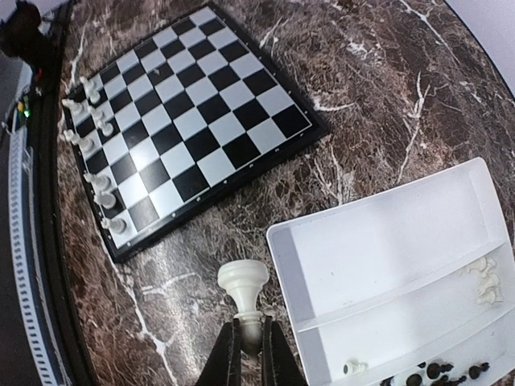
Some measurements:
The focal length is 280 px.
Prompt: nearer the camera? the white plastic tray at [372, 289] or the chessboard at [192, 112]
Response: the white plastic tray

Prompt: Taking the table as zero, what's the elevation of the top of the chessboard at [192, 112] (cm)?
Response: about 2.0 cm

